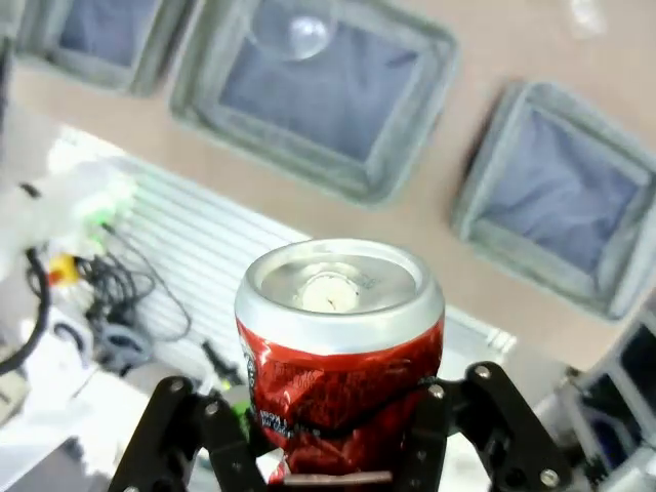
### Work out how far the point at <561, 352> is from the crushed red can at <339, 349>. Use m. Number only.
0.595

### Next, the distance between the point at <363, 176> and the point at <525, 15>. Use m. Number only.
0.306

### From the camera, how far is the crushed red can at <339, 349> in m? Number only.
0.096

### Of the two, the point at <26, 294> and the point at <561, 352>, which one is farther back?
point at <26, 294>

